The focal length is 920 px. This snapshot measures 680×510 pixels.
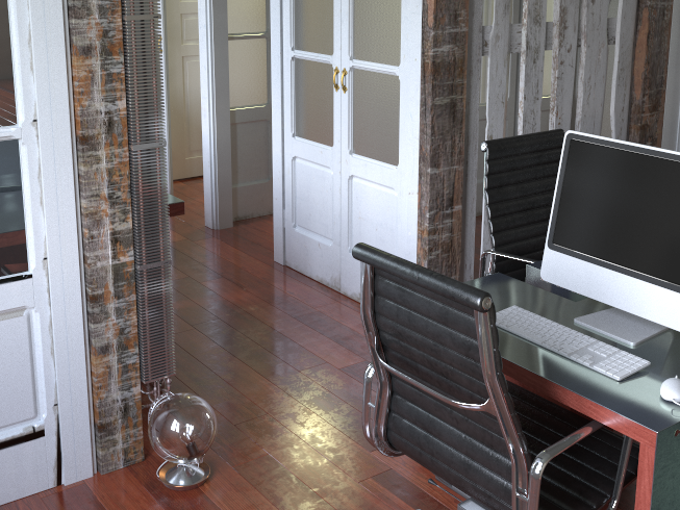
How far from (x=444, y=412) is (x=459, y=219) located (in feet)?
5.14

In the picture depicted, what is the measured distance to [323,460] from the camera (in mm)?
3211

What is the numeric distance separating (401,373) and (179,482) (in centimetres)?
121

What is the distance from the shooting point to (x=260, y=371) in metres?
3.85

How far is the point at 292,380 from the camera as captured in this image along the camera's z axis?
12.4 ft

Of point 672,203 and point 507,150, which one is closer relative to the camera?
point 672,203

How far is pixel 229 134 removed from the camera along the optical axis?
18.2 feet

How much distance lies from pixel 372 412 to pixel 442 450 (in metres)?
1.29

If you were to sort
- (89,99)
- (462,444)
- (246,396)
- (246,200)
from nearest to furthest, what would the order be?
1. (462,444)
2. (89,99)
3. (246,396)
4. (246,200)

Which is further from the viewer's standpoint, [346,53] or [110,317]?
[346,53]

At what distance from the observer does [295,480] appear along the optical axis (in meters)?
3.10

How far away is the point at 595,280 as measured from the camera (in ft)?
7.89

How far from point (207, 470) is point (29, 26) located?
4.99ft

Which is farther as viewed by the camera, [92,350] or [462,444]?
[92,350]

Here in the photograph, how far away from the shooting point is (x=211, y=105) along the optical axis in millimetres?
5441

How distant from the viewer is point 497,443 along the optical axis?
2079 millimetres

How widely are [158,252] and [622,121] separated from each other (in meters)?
2.31

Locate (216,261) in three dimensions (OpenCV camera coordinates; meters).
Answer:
(-0.68, 0.03, 5.13)

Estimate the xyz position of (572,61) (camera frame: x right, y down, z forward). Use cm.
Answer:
(100, -83, 388)

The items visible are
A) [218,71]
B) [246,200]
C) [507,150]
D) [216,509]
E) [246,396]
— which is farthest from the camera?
[246,200]

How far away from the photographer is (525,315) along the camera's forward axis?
2455 millimetres

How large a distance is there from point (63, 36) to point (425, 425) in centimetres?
151

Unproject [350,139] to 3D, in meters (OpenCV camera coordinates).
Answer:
(0.05, -0.55, 4.37)
